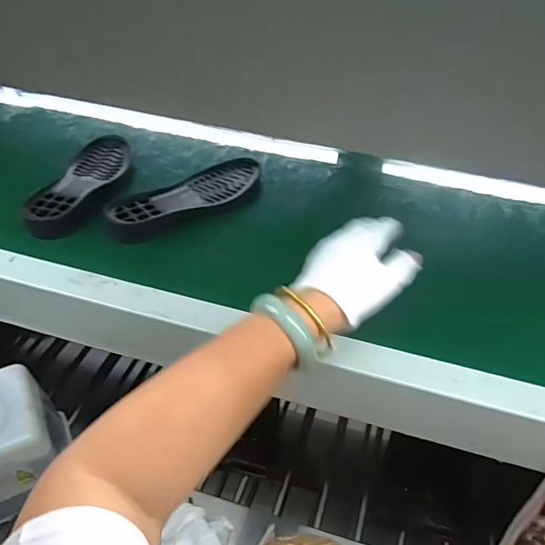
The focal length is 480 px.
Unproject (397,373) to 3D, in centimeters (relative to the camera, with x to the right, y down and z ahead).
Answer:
(11.9, 9.6, 44.2)

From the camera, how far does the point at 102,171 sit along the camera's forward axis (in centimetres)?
71.4

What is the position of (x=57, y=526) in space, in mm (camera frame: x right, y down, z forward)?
(-116, 137, 247)

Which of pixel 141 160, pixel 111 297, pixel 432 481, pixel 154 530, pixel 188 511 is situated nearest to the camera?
pixel 154 530

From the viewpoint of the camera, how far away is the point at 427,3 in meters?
0.85

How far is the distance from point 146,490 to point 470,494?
1.882 feet

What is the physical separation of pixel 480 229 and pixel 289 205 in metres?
0.26

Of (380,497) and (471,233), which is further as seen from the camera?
(380,497)

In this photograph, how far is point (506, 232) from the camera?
2.059 ft

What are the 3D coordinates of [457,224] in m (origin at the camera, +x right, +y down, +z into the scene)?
(0.245, -0.062, 0.637)

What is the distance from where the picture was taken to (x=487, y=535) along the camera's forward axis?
63.8 cm

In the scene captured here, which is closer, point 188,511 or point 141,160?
point 188,511

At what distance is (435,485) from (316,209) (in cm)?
45.4

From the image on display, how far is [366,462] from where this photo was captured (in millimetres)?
728

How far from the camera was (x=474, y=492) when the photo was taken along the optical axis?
66.8cm

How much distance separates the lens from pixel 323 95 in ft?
3.47

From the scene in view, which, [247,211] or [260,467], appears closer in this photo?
[247,211]

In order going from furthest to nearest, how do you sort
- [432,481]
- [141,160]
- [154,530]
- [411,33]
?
[411,33] > [141,160] > [432,481] > [154,530]

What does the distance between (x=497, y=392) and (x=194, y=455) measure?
0.28 m

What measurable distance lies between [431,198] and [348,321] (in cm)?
36.0

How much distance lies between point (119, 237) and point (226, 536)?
1.392 ft

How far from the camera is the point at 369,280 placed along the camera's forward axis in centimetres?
41.0

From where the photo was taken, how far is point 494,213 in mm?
647
